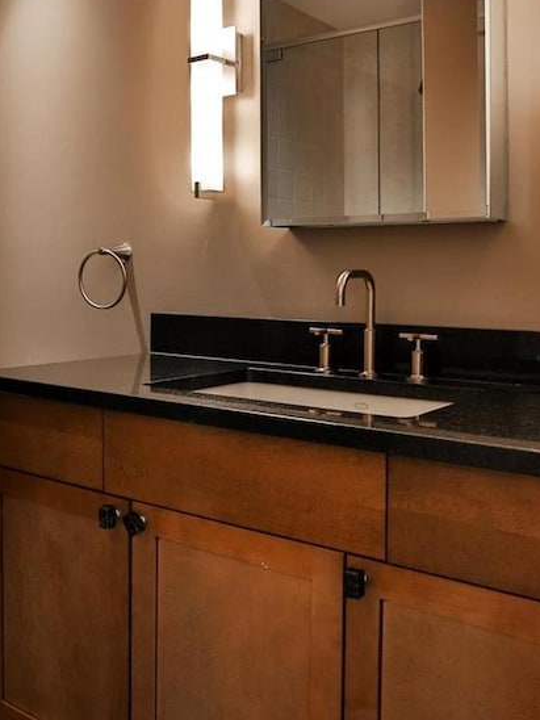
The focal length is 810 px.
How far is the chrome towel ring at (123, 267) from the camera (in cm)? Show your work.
Opposite edges: (104, 246), (104, 311)
Physical size ≈ 17.9 cm
Size in the image = 311 − 246 = 65 px
Distance = focal length × physical size / size in the image = 810 × 17.9 / 65 = 223.1 cm
